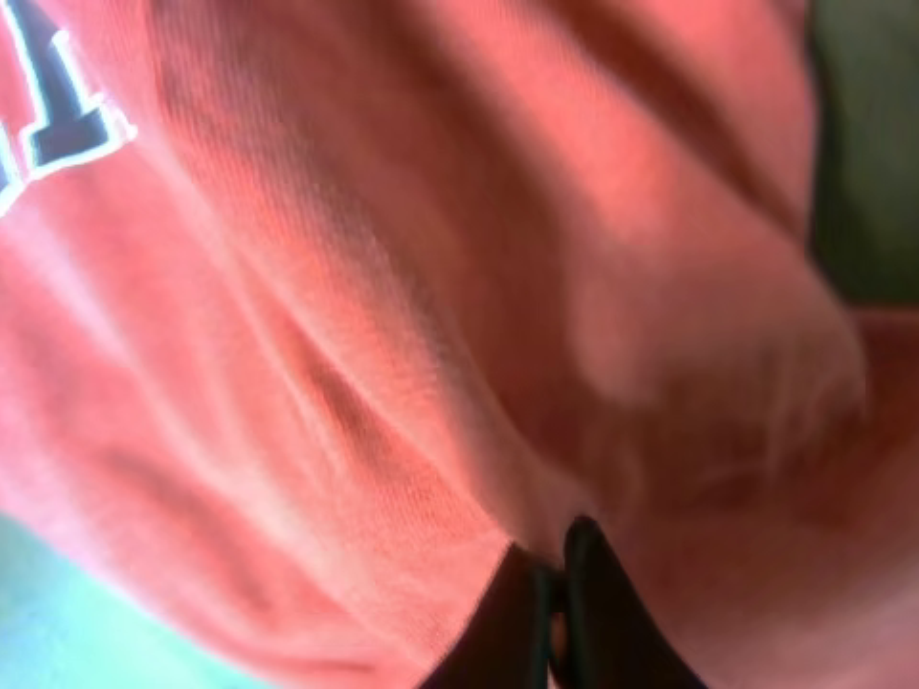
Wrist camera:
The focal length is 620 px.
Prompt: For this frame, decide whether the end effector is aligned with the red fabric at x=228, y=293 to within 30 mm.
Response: no

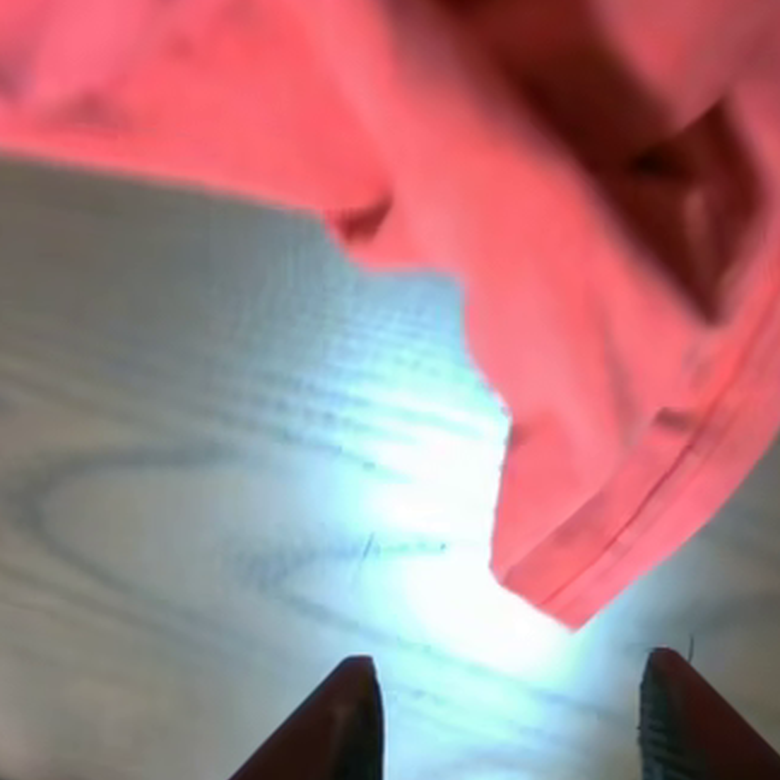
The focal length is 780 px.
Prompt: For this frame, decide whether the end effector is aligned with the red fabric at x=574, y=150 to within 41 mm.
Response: no

